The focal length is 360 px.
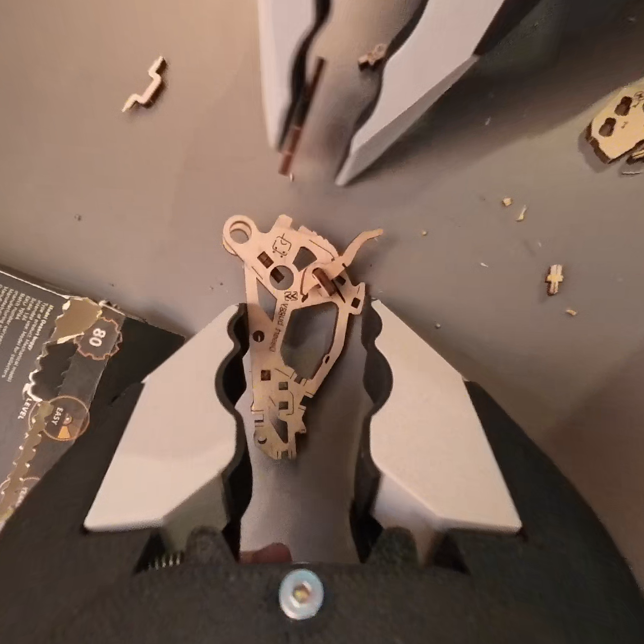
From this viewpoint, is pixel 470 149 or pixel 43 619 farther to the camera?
pixel 470 149

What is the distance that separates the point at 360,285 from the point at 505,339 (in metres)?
0.061

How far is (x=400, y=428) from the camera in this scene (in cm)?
7.9

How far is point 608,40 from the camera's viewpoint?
15.9cm

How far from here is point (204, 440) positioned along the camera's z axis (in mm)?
74

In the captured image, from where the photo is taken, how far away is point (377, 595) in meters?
0.047

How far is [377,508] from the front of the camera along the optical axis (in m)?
0.069

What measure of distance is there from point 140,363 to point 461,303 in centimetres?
13.3

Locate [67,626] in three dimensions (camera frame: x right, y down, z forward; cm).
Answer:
(-3.2, 3.9, 4.3)

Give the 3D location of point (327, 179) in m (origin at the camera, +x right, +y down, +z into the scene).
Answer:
(0.002, -0.063, 0.166)

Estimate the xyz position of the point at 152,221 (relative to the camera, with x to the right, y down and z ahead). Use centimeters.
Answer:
(-8.2, -4.8, 17.4)

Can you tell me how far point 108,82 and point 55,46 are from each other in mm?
42

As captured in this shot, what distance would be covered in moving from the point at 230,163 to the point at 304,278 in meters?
0.074

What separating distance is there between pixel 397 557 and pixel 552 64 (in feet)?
0.640

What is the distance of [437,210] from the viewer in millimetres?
158

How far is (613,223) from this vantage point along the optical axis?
0.486ft

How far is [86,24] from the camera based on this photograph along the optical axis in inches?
7.72

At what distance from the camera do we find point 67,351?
138 millimetres

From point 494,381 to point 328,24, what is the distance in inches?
6.95

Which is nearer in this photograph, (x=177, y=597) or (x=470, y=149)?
(x=177, y=597)
